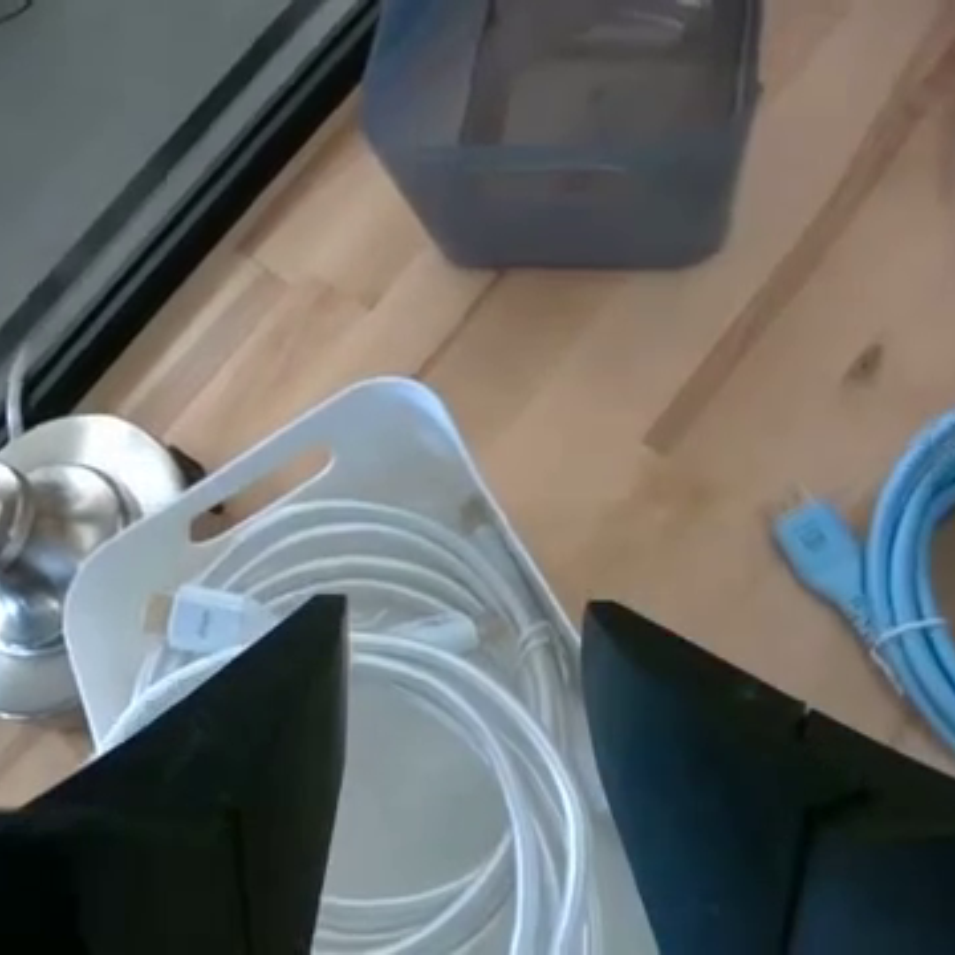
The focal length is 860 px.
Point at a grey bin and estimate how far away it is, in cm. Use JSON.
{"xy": [558, 110], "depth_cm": 38.8}
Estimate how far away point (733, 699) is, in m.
0.077
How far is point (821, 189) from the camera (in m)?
0.334
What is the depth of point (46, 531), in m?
0.316
